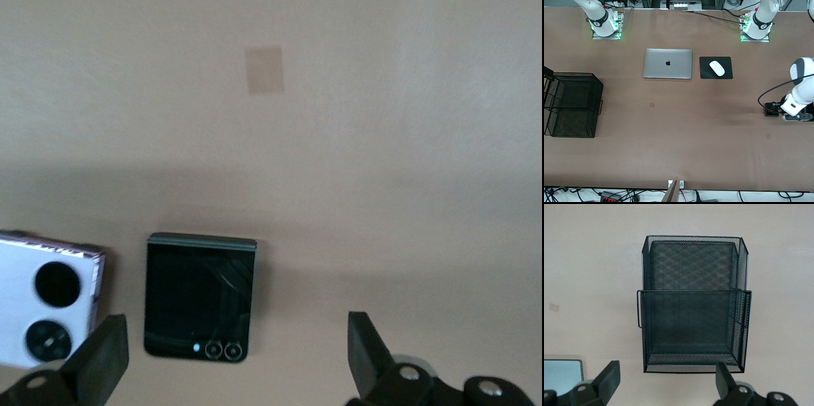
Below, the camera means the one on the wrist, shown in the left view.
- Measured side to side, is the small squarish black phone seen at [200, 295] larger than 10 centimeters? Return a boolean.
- false
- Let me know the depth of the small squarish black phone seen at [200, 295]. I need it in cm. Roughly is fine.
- 24 centimeters
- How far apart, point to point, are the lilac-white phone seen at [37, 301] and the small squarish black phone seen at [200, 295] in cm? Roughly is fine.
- 11 centimeters
